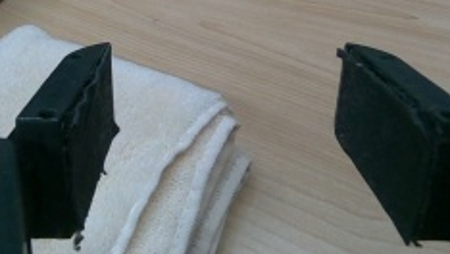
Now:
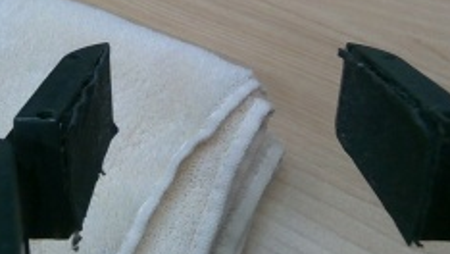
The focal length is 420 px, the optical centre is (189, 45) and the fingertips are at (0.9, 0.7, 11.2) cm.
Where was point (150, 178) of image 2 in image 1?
[139, 184]
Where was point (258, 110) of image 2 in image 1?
[225, 125]
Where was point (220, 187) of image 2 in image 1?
[196, 188]
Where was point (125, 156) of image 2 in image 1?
[118, 168]
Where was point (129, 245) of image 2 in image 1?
[124, 238]
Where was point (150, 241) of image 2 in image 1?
[141, 235]
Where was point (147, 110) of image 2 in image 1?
[135, 130]
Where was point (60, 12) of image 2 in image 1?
[59, 52]
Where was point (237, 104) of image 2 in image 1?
[208, 121]
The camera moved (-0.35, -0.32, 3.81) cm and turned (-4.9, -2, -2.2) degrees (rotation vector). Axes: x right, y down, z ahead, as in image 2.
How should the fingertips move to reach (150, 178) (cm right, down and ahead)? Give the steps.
Same point in image 1: (139, 184)
Lens distortion: small
Without the rotation = (139, 184) rotated by (4.9, 2, 2.2) degrees = (150, 143)
Shift in y = 143 - 178 = -35 px
Pixels from centre = 143 - 45 = 98 px
Depth = (focal length * move down - pixels from centre * move ahead) / shift = (420 * (-0.32) - 98 * 3.81) / (-35) = (-134.4 - 373.38) / (-35) = -507.78 / (-35) = 14.5 cm
Right of the camera = (x - centre x) * depth / focal length = (150 - 189) * 14.5 / 420 = -1.3 cm
Down from the camera = (y - centre y) * depth / focal length = (178 - 45) * 14.5 / 420 = 4.6 cm
From the fingertips = (right, down, depth) - fingertips = (-1.3, 4.6, 14.5) - (0.9, 0.7, 11.2) = (-2.2, 3.9, 3.3) cm
Would closing now pinch that exact spot? no
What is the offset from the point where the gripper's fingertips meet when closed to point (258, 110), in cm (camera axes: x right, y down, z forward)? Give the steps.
Same point in image 1: (225, 125)
Lens distortion: small
Without the rotation = (225, 125) rotated by (4.9, 2, 2.2) degrees = (237, 90)
Shift in x = 237 - 258 = -21 px
Pixels from centre = 237 - 189 = 48 px
Depth = (focal length * move right - pixels from centre * move ahead) / shift = (420 * (-0.35) - 48 * 3.81) / (-21) = (-147 - 182.88) / (-21) = -329.88 / (-21) = 15.7 cm
Right of the camera = (x - centre x) * depth / focal length = (258 - 189) * 15.7 / 420 = 2.6 cm
Down from the camera = (y - centre y) * depth / focal length = (110 - 45) * 15.7 / 420 = 2.4 cm
From the fingertips = (right, down, depth) - fingertips = (2.6, 2.4, 15.7) - (0.9, 0.7, 11.2) = (1.7, 1.7, 4.5) cm
Would closing now pinch that exact spot? no
